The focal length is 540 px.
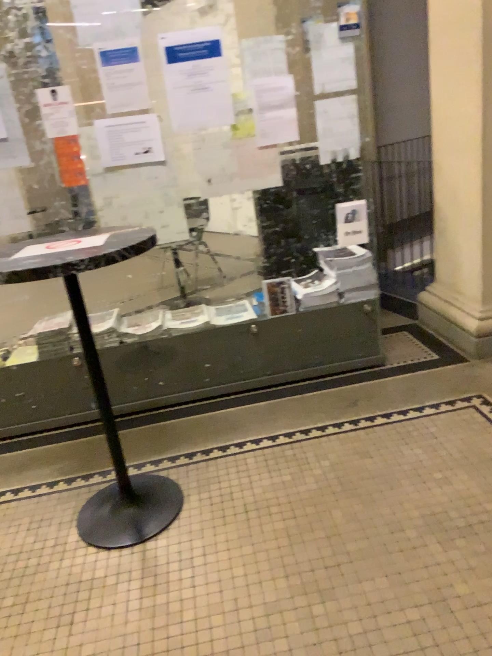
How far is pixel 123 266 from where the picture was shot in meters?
2.84

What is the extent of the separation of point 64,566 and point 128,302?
1.36 m

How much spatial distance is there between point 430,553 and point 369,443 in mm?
685

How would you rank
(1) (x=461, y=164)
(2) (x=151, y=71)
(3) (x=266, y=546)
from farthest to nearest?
(1) (x=461, y=164)
(2) (x=151, y=71)
(3) (x=266, y=546)

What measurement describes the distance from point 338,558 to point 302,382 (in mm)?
1327

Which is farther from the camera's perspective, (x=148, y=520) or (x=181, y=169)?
(x=181, y=169)

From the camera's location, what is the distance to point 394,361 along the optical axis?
3135 mm

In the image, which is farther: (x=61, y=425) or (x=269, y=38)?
(x=61, y=425)

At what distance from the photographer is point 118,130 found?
8.30 feet

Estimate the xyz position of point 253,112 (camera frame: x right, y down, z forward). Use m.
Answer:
(0.04, -1.00, 2.59)

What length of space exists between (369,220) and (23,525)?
2901 mm

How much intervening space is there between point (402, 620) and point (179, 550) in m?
0.80

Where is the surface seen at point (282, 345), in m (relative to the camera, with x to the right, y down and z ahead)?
(0.21, 0.14, 3.05)

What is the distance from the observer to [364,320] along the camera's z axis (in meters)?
3.08

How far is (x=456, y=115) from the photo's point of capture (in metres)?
2.80

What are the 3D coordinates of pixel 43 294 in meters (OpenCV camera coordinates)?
(-1.02, -0.13, 2.73)

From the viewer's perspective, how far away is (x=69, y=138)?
98.9 inches

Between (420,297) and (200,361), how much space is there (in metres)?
1.51

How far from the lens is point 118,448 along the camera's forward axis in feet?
7.04

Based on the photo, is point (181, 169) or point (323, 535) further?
point (181, 169)

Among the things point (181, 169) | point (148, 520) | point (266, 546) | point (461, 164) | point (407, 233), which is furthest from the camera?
point (407, 233)

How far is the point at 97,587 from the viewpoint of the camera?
1850mm

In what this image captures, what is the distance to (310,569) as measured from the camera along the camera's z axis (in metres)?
1.79
